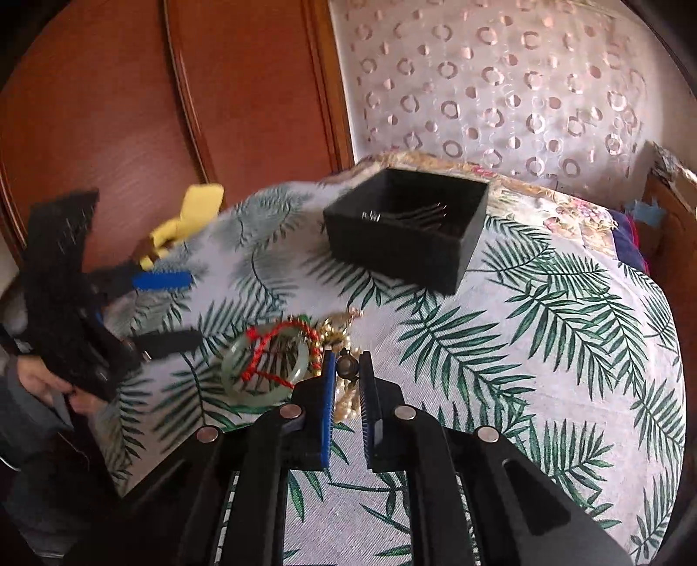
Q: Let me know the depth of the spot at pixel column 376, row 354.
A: 18.4 centimeters from the camera.
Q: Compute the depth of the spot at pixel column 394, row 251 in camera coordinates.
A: About 21.5 centimeters from the camera.
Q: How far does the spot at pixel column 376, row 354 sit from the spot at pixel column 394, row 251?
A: Around 8.5 centimeters, point to point.
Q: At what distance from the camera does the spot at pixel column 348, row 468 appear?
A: 12.8 centimeters.
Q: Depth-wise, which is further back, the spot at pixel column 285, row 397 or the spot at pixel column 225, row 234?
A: the spot at pixel column 225, row 234
